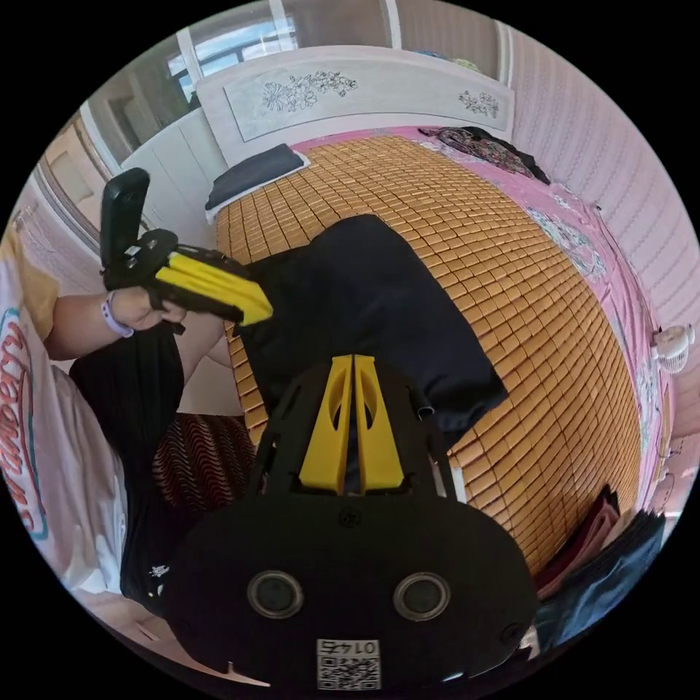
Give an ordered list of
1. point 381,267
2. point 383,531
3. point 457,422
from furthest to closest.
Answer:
point 381,267 > point 457,422 > point 383,531

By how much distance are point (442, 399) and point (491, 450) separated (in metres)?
0.097

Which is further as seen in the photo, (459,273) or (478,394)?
(459,273)

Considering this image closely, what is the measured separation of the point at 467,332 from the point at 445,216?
27.3 cm

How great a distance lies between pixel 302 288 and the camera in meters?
0.278

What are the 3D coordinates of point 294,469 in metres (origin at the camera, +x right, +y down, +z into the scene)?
(-0.019, 0.037, 0.060)

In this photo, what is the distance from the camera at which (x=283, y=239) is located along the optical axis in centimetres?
33.4

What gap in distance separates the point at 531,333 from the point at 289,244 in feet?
1.449

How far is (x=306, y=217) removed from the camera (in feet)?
1.151

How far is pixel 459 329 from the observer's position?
0.795ft

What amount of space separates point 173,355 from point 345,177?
0.555m

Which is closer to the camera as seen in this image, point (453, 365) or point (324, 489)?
point (324, 489)

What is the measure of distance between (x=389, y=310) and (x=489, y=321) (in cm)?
15.7

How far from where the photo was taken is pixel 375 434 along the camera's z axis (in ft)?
0.237

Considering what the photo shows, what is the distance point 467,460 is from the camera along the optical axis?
0.204 m

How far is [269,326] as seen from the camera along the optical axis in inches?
10.58

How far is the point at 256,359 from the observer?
260 millimetres

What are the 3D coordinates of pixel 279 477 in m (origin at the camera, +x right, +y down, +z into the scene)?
(-0.023, 0.039, 0.057)

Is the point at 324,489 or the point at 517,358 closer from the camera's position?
the point at 324,489

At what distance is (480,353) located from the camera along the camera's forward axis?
0.234 m

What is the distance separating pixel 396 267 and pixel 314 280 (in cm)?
11.9

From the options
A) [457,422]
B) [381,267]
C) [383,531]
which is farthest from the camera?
[381,267]

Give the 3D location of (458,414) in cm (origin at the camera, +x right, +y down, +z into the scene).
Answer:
(12.5, 6.6, 21.5)
